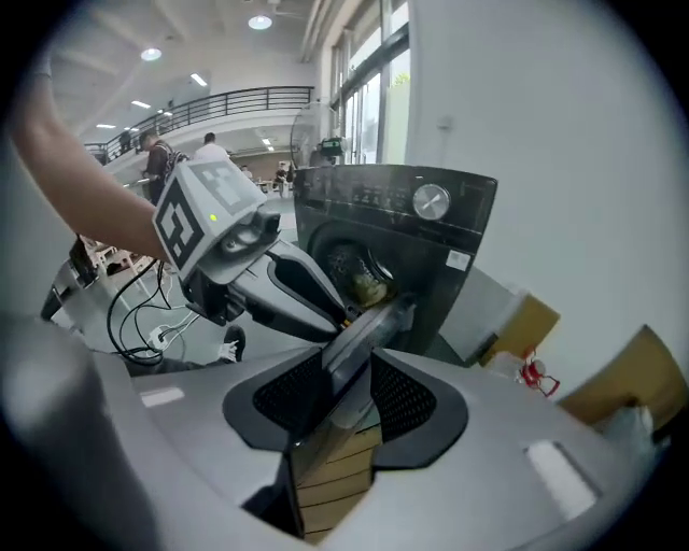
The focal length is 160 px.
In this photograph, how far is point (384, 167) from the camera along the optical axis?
29.0cm

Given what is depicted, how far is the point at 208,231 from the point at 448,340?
3.556ft

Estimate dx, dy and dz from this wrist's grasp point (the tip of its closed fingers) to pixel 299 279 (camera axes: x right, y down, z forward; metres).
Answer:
(-0.045, -0.043, 0.073)

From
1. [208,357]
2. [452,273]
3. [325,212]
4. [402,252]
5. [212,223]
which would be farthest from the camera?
[208,357]

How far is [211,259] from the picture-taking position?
0.10 meters

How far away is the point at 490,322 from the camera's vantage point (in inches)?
22.12

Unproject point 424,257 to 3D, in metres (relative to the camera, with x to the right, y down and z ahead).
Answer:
(0.164, -0.027, 0.317)

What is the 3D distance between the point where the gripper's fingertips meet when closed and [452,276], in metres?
0.29

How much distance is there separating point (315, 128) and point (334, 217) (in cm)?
457.9

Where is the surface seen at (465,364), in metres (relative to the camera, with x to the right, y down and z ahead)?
(0.653, 0.509, 0.693)

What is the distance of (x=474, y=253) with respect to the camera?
0.25m

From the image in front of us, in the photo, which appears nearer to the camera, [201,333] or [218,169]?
[218,169]

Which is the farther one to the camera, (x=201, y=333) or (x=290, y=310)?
(x=201, y=333)

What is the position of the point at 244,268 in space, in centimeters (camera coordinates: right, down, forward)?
(-8.2, -0.2, 12.1)

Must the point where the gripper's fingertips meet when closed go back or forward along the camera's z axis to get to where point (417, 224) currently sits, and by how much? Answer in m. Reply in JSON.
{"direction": "forward", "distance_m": 0.191}

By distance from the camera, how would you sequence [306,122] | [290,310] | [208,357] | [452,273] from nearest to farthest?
[290,310] → [452,273] → [208,357] → [306,122]

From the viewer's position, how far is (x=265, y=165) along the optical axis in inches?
157.31

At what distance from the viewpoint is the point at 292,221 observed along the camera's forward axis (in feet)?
8.53

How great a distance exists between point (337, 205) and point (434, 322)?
38.9 centimetres

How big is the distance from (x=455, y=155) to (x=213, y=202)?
3.841 ft

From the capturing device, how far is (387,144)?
69.09 inches

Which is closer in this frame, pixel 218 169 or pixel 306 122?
pixel 218 169

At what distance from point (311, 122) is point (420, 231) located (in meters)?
4.95

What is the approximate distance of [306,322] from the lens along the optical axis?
0.421 feet

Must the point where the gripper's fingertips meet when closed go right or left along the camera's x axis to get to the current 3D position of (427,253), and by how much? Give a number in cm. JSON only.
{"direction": "right", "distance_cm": 17.5}

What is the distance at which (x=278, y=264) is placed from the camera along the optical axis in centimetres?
16.0

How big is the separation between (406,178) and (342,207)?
0.589ft
